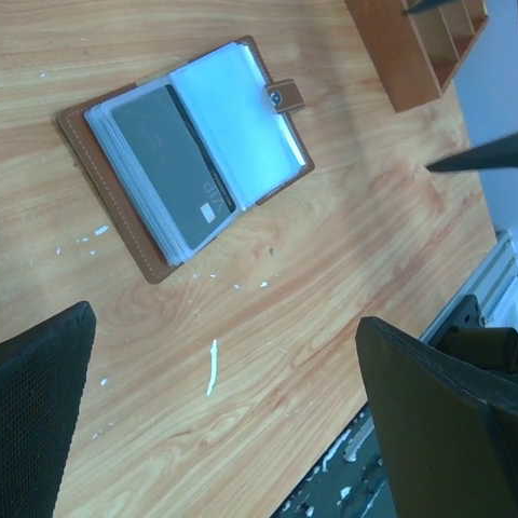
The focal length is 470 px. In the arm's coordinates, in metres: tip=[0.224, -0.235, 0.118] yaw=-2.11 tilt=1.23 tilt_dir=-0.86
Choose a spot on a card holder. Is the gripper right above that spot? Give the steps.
Card holder: at (284, 94)
Where the gripper would land: (77, 337)
Error right in the picture ≈ 0.114 m
Error up in the picture ≈ 0.171 m
Picture right, in the arm's axes = (cos(yaw), sin(yaw)) = (cos(-2.11), sin(-2.11)) = (-0.513, -0.858)
Picture up, in the arm's axes = (-sin(yaw), cos(yaw)) = (0.858, -0.513)
Move = error right × picture right + error up × picture up = 0.114 × (-0.513, -0.858) + 0.171 × (0.858, -0.513) = (0.088, -0.186) m
New position = tip + move = (0.224, -0.235) + (0.088, -0.186) = (0.312, -0.421) m
Distance to move = √(0.088² + (-0.186)²) = 0.206 m
Lined up (within 0.02 m)? 0.206 ≥ 0.02, so no
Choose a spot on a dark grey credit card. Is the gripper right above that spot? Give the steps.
Dark grey credit card: at (153, 123)
Where the gripper would land: (77, 337)
Error right in the picture ≈ 0.023 m
Error up in the picture ≈ 0.119 m
Picture right, in the arm's axes = (cos(yaw), sin(yaw)) = (cos(-2.11), sin(-2.11)) = (-0.513, -0.858)
Picture up, in the arm's axes = (-sin(yaw), cos(yaw)) = (0.858, -0.513)
Move = error right × picture right + error up × picture up = 0.023 × (-0.513, -0.858) + 0.119 × (0.858, -0.513) = (0.090, -0.081) m
New position = tip + move = (0.224, -0.235) + (0.090, -0.081) = (0.314, -0.316) m
Distance to move = √(0.090² + (-0.081)²) = 0.121 m
Lined up (within 0.02 m)? 0.121 ≥ 0.02, so no
